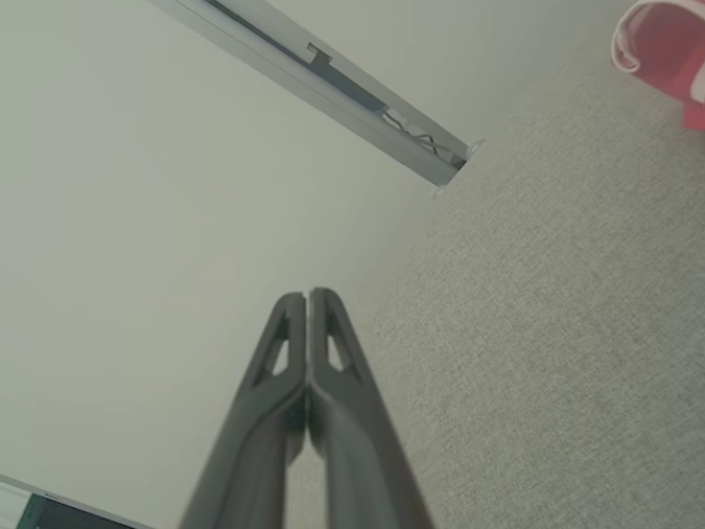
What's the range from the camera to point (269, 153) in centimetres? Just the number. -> 69.8
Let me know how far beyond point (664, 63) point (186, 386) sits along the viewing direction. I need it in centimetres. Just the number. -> 65.8
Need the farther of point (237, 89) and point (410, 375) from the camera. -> point (237, 89)
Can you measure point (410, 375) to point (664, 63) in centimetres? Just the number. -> 21.7
